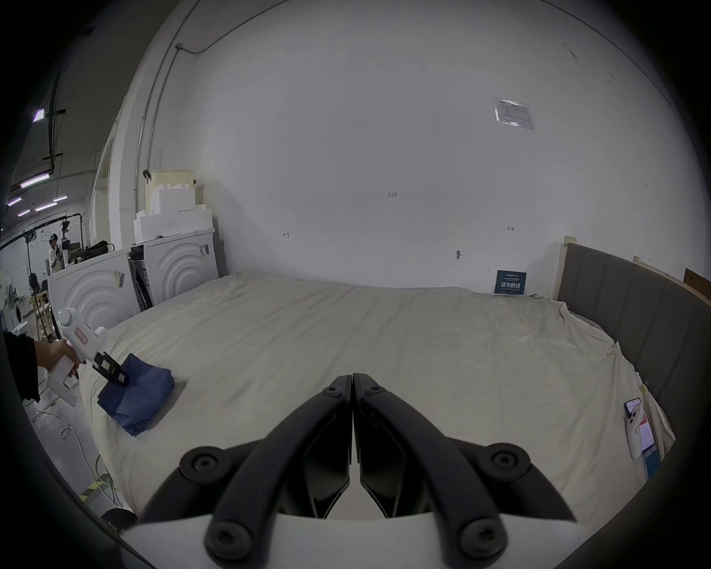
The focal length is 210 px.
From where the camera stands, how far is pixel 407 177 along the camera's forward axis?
92.7 cm

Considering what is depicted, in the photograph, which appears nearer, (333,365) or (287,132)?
(333,365)

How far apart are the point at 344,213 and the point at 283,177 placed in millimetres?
460

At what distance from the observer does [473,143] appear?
2.515ft

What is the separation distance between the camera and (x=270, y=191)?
1.166 m

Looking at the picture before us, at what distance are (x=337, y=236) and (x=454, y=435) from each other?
1035 mm

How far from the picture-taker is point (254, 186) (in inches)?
46.93

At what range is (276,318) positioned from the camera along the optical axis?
2.304 ft

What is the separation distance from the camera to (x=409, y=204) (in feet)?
3.161

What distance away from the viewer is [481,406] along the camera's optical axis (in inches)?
12.76

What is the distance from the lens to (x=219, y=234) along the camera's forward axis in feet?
4.635

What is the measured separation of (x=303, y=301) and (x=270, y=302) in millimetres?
146

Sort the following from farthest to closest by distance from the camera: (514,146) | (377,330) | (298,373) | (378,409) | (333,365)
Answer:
(514,146) → (377,330) → (333,365) → (298,373) → (378,409)

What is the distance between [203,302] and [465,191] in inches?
53.69

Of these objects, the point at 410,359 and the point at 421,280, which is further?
the point at 421,280

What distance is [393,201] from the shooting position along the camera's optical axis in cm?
98.4

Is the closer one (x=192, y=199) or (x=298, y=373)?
(x=298, y=373)

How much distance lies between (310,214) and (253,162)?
59.8cm

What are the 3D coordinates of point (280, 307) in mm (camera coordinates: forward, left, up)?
(792, 295, -89)

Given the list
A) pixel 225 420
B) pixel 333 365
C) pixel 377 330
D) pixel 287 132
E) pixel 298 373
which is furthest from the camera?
pixel 287 132

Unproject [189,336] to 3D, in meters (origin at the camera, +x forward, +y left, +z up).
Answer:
(0.549, 0.557, -0.174)

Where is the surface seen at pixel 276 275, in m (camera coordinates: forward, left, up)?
(1.270, 0.500, 0.059)

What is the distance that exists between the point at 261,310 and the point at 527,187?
1346 mm
